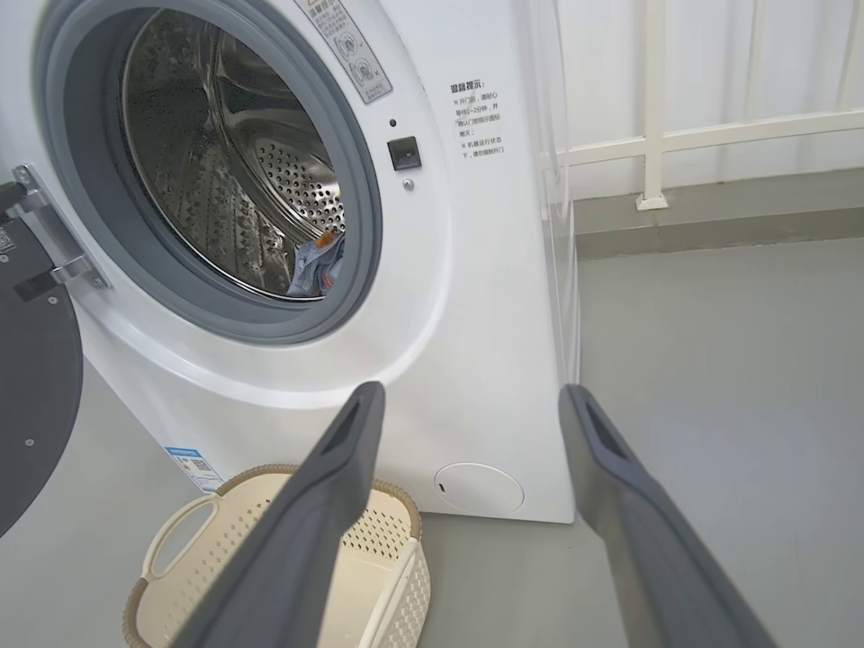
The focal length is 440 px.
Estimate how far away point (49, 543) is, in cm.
67.6
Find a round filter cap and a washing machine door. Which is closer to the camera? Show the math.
Round filter cap: at (477, 489), depth ~ 49.0 cm
Washing machine door: at (16, 387), depth ~ 40.1 cm
Comparison: 40.1 < 49.0
Closer: washing machine door
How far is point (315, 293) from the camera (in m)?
0.51
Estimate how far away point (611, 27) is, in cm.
87.7
